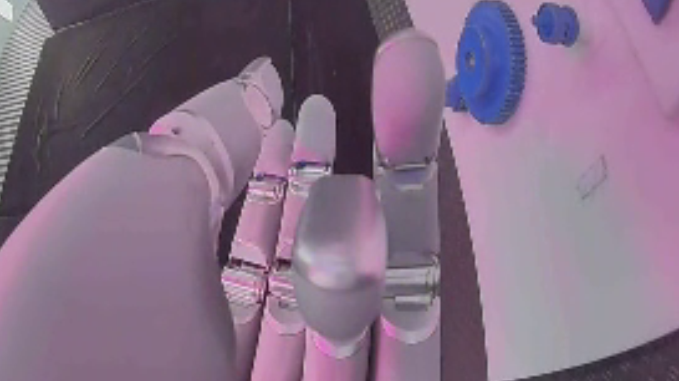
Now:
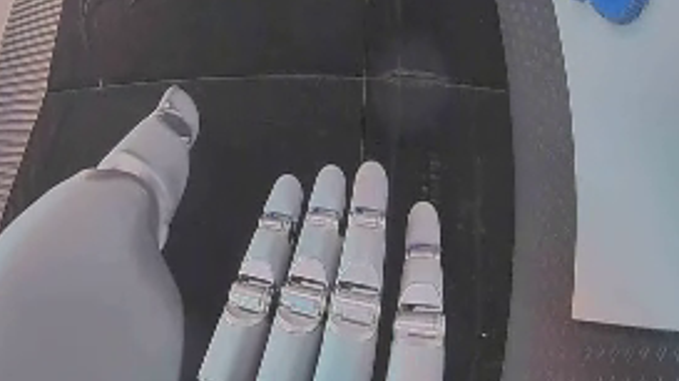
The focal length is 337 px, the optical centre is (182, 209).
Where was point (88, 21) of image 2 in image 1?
[39, 152]
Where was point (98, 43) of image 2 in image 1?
[48, 174]
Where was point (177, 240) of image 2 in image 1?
hidden
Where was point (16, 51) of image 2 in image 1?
out of view
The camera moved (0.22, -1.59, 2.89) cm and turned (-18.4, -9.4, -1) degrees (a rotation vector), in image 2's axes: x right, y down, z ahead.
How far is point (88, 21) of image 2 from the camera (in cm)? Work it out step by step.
In image 1: (39, 152)
Lens distortion: too large to triangulate
Depth by eye ≈ 101.6 cm
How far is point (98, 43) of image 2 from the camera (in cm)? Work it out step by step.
In image 1: (48, 174)
Lens distortion: too large to triangulate
Depth by eye ≈ 97.6 cm
